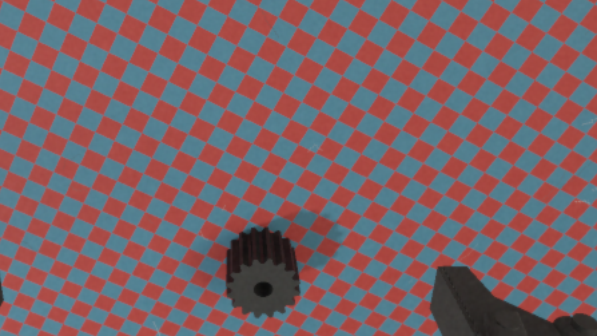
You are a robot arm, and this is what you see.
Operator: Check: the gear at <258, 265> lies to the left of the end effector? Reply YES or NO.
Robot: NO.
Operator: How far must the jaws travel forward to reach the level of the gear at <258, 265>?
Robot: Looking down the gripper's axis, the fingertips are behind the gear at <258, 265> by 9.4 centimeters.
